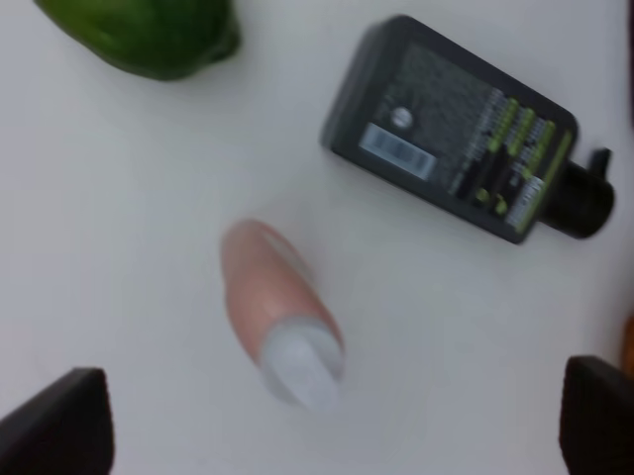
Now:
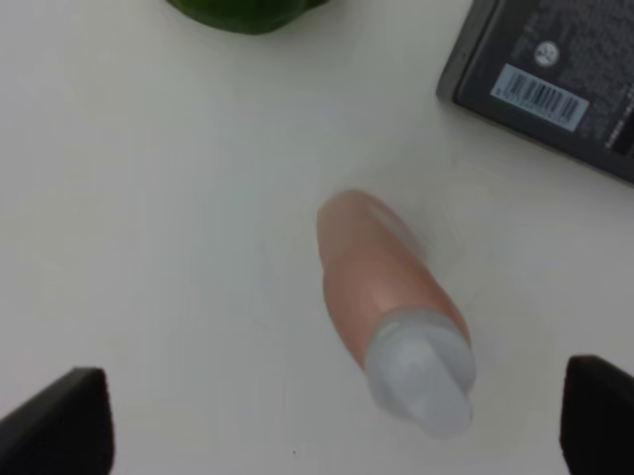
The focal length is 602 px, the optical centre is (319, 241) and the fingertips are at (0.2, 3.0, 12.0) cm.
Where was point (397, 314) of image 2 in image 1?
[284, 319]
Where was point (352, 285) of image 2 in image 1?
[248, 297]
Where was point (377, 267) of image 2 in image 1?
[268, 282]
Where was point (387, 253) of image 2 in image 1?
[276, 271]
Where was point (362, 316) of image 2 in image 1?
[256, 322]
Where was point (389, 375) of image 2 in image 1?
[277, 366]
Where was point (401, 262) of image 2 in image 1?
[288, 279]
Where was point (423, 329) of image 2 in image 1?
[303, 330]
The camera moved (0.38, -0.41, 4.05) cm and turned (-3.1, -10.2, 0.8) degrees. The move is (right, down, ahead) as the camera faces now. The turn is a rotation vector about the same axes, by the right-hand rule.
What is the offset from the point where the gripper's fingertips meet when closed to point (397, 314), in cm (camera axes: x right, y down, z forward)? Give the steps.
Match in image 1: (284, 319)
Lens distortion: small
Corrected for the turn = (284, 319) rotated by (3.1, 10.2, -0.8) degrees = (392, 286)
Parallax in y = 286 - 314 = -28 px
Pixels from centre = 286 - 241 = 45 px
Depth = (focal length * move down - pixels from centre * move ahead) / parallax = (602 * (-0.41) - 45 * 4.05) / (-28) = (-246.82 - 182.25) / (-28) = -429.07 / (-28) = 15.3 cm
Right of the camera = (x - centre x) * depth / focal length = (397 - 319) * 15.3 / 602 = 2.0 cm
Down from the camera = (y - centre y) * depth / focal length = (314 - 241) * 15.3 / 602 = 1.9 cm
From the fingertips = (right, down, depth) - fingertips = (2.0, 1.9, 15.3) - (0.2, 3.0, 12.0) = (1.8, -1.1, 3.3) cm
If I closed now, would that point be between the fingertips? no
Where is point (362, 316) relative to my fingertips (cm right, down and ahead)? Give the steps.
Match in image 1: (256, 322)
Lens distortion: small
Corrected for the turn = (256, 322) rotated by (3.1, 10.2, -0.8) degrees = (364, 289)
Parallax in y = 289 - 316 = -27 px
Pixels from centre = 289 - 241 = 48 px
Depth = (focal length * move down - pixels from centre * move ahead) / parallax = (602 * (-0.41) - 48 * 4.05) / (-27) = (-246.82 - 194.4) / (-27) = -441.22 / (-27) = 16.3 cm
Right of the camera = (x - centre x) * depth / focal length = (362 - 319) * 16.3 / 602 = 1.2 cm
Down from the camera = (y - centre y) * depth / focal length = (316 - 241) * 16.3 / 602 = 2.0 cm
From the fingertips = (right, down, depth) - fingertips = (1.2, 2.0, 16.3) - (0.2, 3.0, 12.0) = (1.0, -1.0, 4.3) cm
If I closed now, would that point be between the fingertips? no
